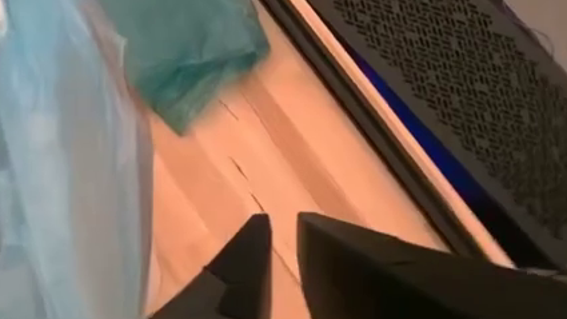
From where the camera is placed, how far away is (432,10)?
73.6 centimetres

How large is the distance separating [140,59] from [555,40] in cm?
150.4

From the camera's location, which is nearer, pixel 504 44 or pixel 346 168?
pixel 346 168

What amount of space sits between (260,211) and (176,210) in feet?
0.273

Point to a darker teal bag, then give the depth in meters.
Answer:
(172, 4), 0.420 meters

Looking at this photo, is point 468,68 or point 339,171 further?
point 468,68

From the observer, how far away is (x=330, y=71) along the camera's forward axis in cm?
45.0

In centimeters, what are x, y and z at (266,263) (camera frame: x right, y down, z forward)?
(-0.4, 2.1, 8.6)

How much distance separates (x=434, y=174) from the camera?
17.97 inches

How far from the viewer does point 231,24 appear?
40.6 cm

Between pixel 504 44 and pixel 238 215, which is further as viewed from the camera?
pixel 504 44

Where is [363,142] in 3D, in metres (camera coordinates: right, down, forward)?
(0.082, -0.018, 0.462)

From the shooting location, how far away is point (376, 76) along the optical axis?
27.37 inches

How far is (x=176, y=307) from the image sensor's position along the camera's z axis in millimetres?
62

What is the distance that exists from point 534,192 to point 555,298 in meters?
0.731

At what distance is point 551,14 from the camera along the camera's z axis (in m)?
1.498

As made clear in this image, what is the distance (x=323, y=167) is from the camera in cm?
44.9

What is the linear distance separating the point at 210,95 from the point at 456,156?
0.426m
